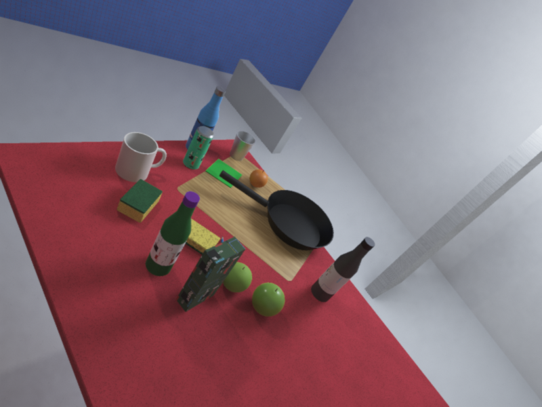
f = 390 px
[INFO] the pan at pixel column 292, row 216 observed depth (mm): 1273
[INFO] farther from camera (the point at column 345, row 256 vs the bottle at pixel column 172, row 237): point at column 345, row 256
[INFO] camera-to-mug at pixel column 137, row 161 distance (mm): 1005
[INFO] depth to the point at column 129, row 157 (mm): 998
